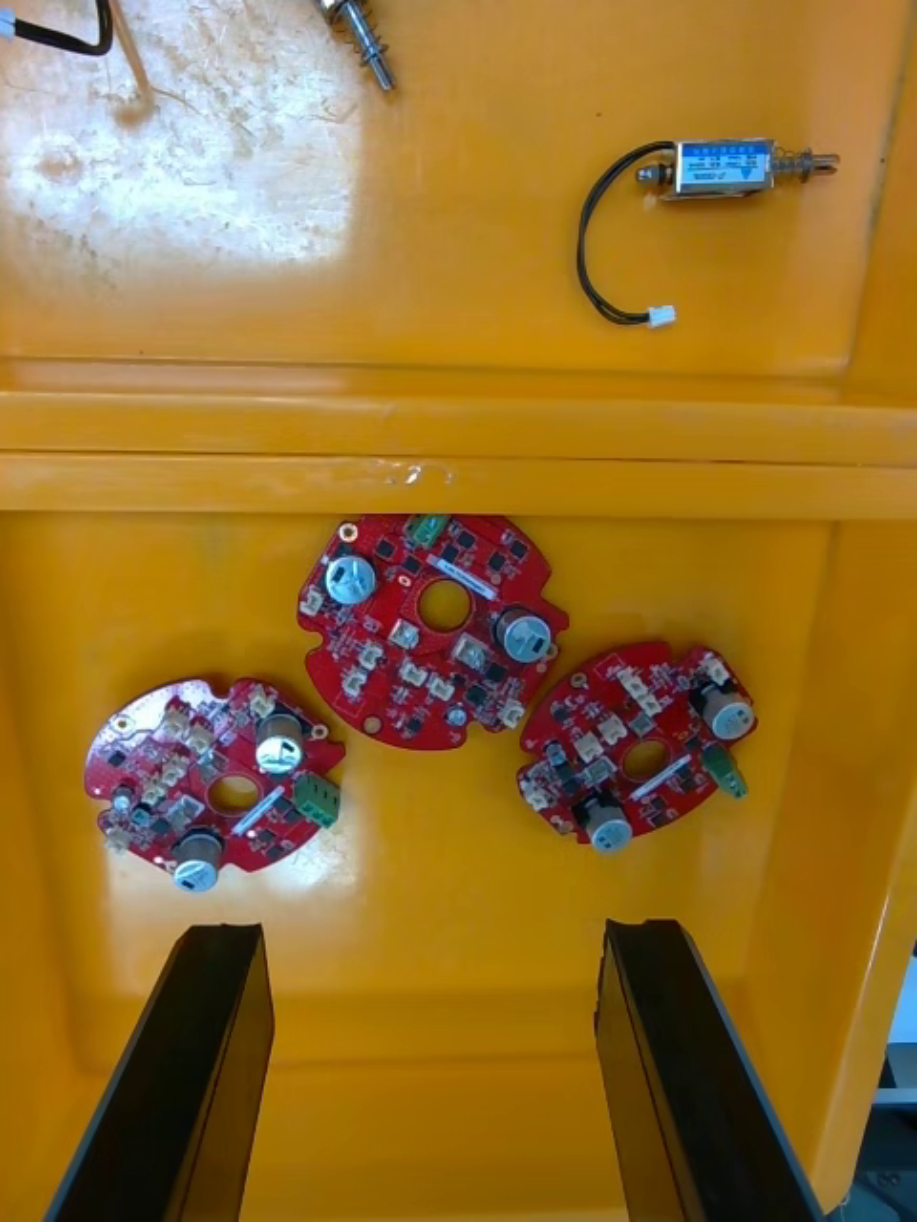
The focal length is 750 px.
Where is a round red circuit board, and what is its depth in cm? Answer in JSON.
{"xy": [163, 770], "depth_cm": 27.1}
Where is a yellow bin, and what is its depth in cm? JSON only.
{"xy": [218, 319], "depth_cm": 23.7}
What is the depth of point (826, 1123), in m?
0.284
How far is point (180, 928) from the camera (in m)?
0.308
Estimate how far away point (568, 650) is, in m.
0.279
